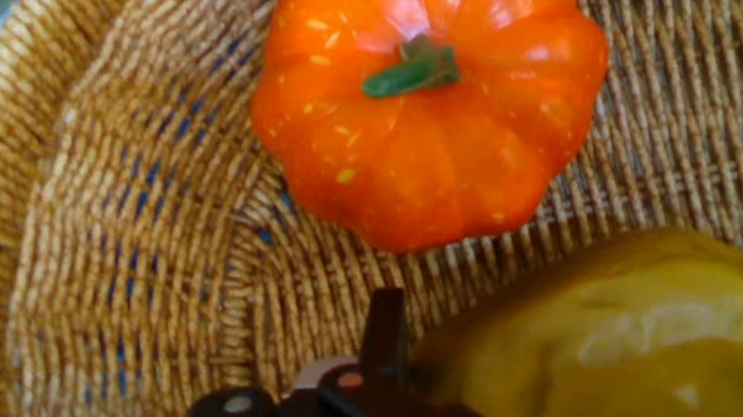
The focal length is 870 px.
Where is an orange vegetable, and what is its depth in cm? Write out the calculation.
Location: (434, 59)
Edge pixels: (279, 3), (576, 151)
Size in the image = √((576 - 279)² + (151 - 3)²) = 332 px
Real size ≈ 7.3 cm
Depth = focal length · real size / size in the image = 870 · 7.3 / 332 = 19.1 cm
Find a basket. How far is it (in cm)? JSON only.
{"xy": [153, 272], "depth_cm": 21.7}
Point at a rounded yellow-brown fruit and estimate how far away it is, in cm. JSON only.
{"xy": [648, 341], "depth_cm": 17.4}
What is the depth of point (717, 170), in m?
0.232
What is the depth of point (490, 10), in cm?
18.6
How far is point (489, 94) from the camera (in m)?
0.184
